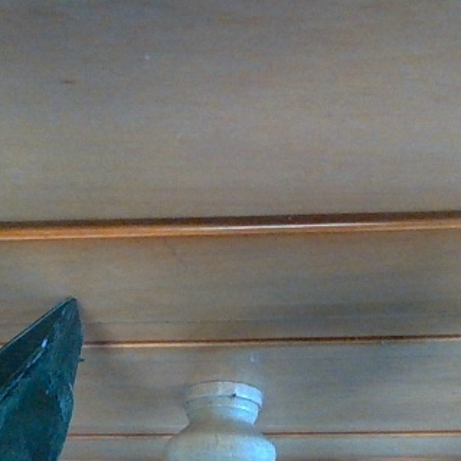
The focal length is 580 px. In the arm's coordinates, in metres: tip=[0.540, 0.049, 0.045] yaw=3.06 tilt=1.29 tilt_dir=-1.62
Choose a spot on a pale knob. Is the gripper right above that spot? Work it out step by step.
Pale knob: pixel (222, 441)
Spot straight below the gripper: (301, 309)
Gap right in the image ≈ -0.018 m
Gap up in the image ≈ -0.009 m
Image right, in the arm's axes = (cos(yaw), sin(yaw)) = (cos(3.06), sin(3.06)) = (-0.997, 0.082)
Image up, in the arm's axes = (-sin(yaw), cos(yaw)) = (-0.082, -0.997)
Move = gap right · image right + gap up · image up = -0.018 · (-0.997, 0.082) + (-0.009) · (-0.082, -0.997) = (0.019, 0.007) m
New position = tip + move = (0.540, 0.049) + (0.019, 0.007) = (0.559, 0.056) m
Distance to move = √(0.019² + 0.007²) = 0.02025 m
Lined up (within 0.02 m)? 0.02025 ≥ 0.02, so no
